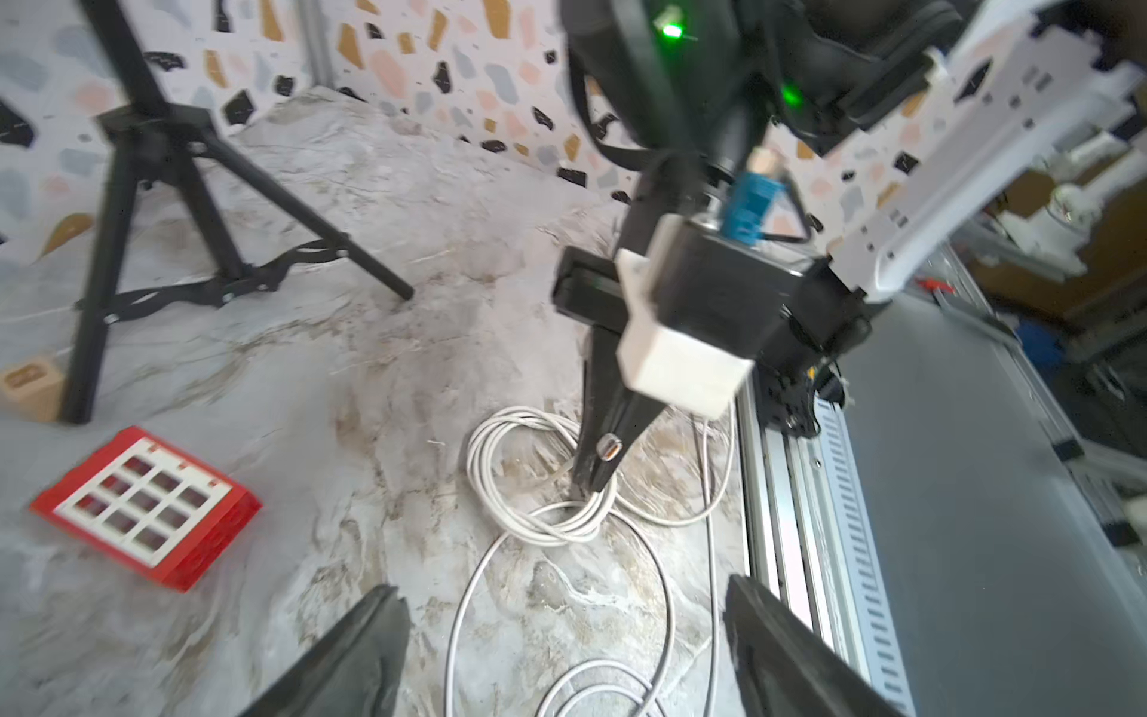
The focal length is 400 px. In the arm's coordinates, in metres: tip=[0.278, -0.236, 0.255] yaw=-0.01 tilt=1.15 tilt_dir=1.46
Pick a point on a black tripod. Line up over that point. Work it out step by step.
Black tripod: at (157, 132)
Spot straight below the gripper: (486, 675)
Offset right in the picture ≈ -0.267 m
Offset up in the picture ≈ 0.269 m
Picture right, in the arm's axes = (cos(yaw), sin(yaw)) = (cos(-0.01), sin(-0.01)) = (1.000, -0.010)
Picture up, in the arm's axes = (-sin(yaw), cos(yaw)) = (0.010, 1.000)
Move = offset right · picture right + offset up · picture up = -0.267 · (1.000, -0.010) + 0.269 · (0.010, 1.000) = (-0.264, 0.272) m
Target = tip + move = (0.278, -0.236) + (-0.264, 0.272) = (0.014, 0.036) m
Length of the move = √((-0.264)² + 0.272²) = 0.379 m
Lined up to begin with (within 0.02 m)? 0.379 ≥ 0.02, so no
